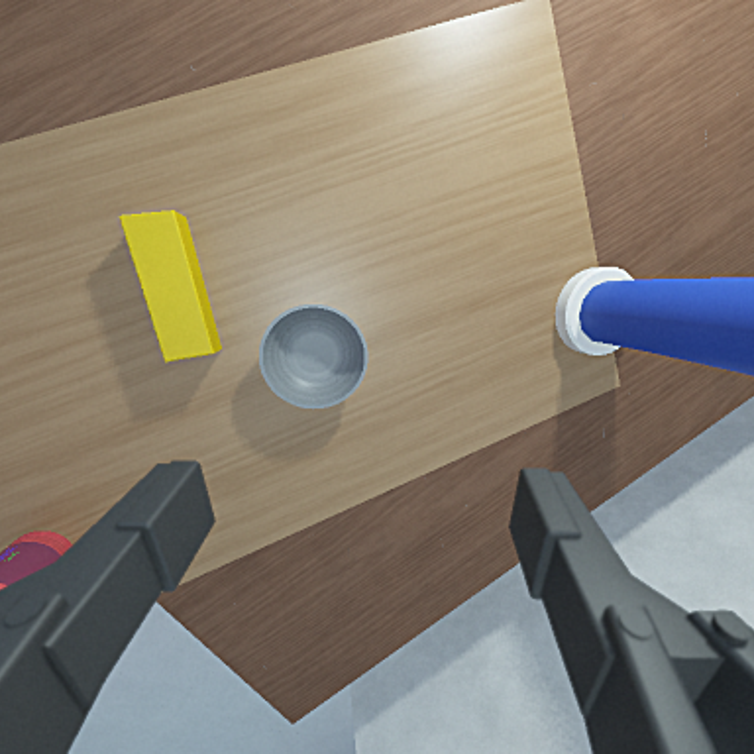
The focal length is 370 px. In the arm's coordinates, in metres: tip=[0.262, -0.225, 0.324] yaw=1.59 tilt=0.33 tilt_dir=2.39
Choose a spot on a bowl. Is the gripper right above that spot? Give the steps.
Bowl: pixel (313, 356)
Spot straight below the gripper: (328, 350)
Error right in the picture ≈ -0.014 m
Error up in the picture ≈ -0.006 m
Picture right, in the arm's axes = (cos(yaw), sin(yaw)) = (cos(1.59), sin(1.59)) = (-0.019, 1.000)
Picture up, in the arm's axes = (-sin(yaw), cos(yaw)) = (-1.000, -0.019)
Move = error right × picture right + error up × picture up = -0.014 × (-0.019, 1.000) + (-0.006) × (-1.000, -0.019) = (0.006, -0.014) m
Target = tip + move = (0.262, -0.225) + (0.006, -0.014) = (0.268, -0.239) m
Distance to move = √(0.006² + (-0.014)²) = 0.015 m
Lined up (within 0.02 m)? 0.015 < 0.02, so yes
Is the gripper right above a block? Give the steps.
Block: pixel (171, 283)
Spot straight below the gripper: (328, 350)
Error right in the picture ≈ -0.115 m
Error up in the picture ≈ 0.055 m
Picture right, in the arm's axes = (cos(yaw), sin(yaw)) = (cos(1.59), sin(1.59)) = (-0.019, 1.000)
Picture up, in the arm's axes = (-sin(yaw), cos(yaw)) = (-1.000, -0.019)
Move = error right × picture right + error up × picture up = -0.115 × (-0.019, 1.000) + 0.055 × (-1.000, -0.019) = (-0.053, -0.116) m
Target = tip + move = (0.262, -0.225) + (-0.053, -0.116) = (0.209, -0.341) m
Distance to move = √((-0.053)² + (-0.116)²) = 0.128 m
Lined up (within 0.02 m)? 0.128 ≥ 0.02, so no
